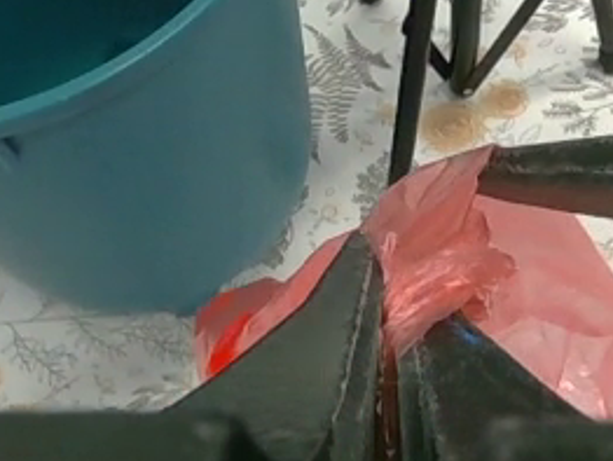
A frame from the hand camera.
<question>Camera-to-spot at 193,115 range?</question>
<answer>36.9 centimetres</answer>
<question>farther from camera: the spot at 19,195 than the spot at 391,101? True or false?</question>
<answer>False</answer>
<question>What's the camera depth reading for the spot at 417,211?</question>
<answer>13.0 centimetres</answer>
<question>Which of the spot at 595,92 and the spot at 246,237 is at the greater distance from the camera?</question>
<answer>The spot at 595,92</answer>
